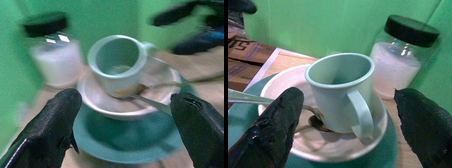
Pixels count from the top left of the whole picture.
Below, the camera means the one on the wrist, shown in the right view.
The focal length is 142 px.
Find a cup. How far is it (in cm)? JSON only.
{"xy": [340, 89], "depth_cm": 13.8}
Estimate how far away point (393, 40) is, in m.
0.252
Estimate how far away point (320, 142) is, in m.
0.176
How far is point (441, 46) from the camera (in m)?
0.257
